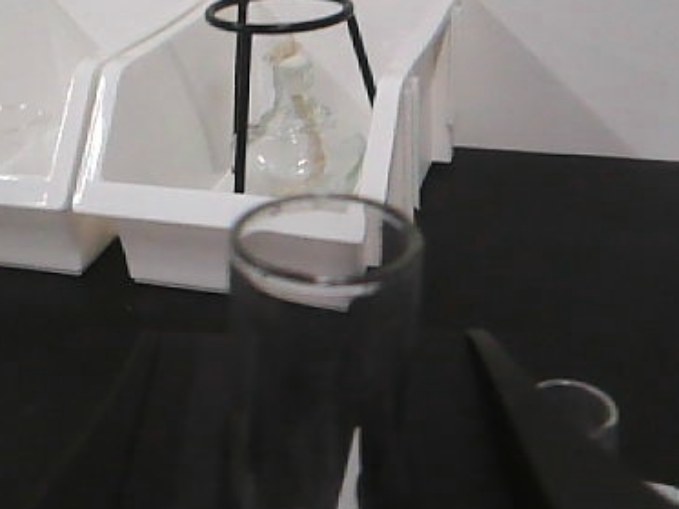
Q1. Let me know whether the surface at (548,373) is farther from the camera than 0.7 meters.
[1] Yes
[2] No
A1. 2

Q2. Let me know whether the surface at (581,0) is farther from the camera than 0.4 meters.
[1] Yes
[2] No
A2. 1

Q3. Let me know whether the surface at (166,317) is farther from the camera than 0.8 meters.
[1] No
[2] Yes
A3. 1

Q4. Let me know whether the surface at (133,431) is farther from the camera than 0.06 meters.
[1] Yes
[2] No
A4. 1

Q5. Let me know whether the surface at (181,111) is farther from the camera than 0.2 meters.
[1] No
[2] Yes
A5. 2

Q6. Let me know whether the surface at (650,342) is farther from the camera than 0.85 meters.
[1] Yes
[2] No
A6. 2

